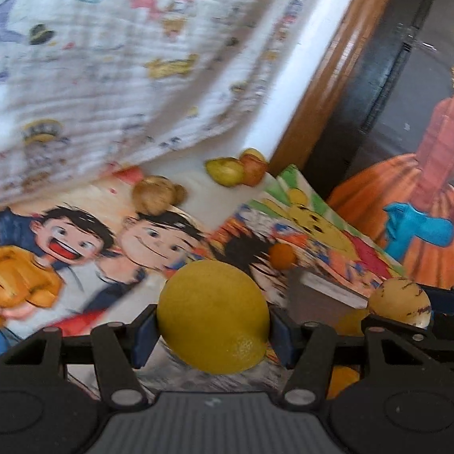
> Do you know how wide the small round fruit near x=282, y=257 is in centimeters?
3.2 cm
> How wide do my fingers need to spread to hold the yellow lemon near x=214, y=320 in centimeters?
5.0 cm
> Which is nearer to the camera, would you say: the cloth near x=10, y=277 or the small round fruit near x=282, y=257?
the cloth
